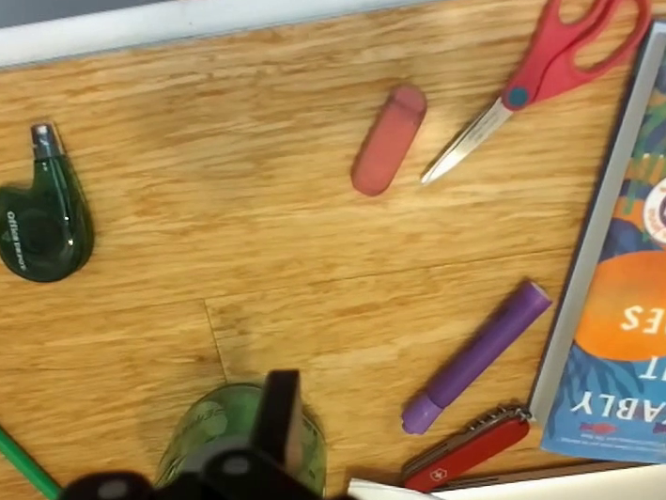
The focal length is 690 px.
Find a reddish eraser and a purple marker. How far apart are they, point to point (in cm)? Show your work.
Reddish eraser: pixel (400, 118), depth ≈ 35.7 cm
Purple marker: pixel (525, 304), depth ≈ 38.7 cm
Difference in the image plane ≈ 11.9 cm
Depth difference = 38.7 - 35.7 = 3.0 cm
Straight-line distance = √(difference in the image plane² + depth difference²) = √(11.9² + 3.0²) = 12.3 cm
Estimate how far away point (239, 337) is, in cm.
41.3
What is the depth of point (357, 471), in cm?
45.7
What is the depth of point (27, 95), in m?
0.355
